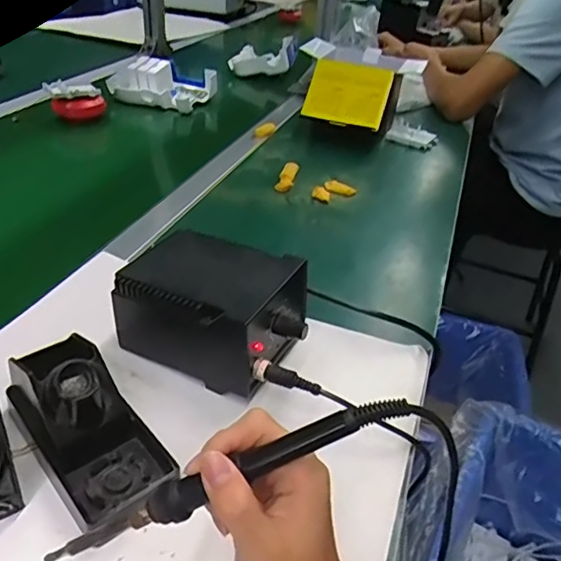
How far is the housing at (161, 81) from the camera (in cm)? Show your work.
Opposite edges: (112, 75), (215, 94)
Real size ≈ 21.2 cm
Size in pixels = √((215 − 112)² + (94 − 75)²) = 105 px
Focal length ≈ 540 px
Depth = focal length × real size ÷ size in pixels = 540 × 21.2 ÷ 105 = 109.0 cm
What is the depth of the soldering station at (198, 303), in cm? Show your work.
Opposite edges: (113, 313), (306, 313)
Real size ≈ 18.1 cm
Size in pixels = 306 − 113 = 193 px
Depth = focal length × real size ÷ size in pixels = 540 × 18.1 ÷ 193 = 50.6 cm
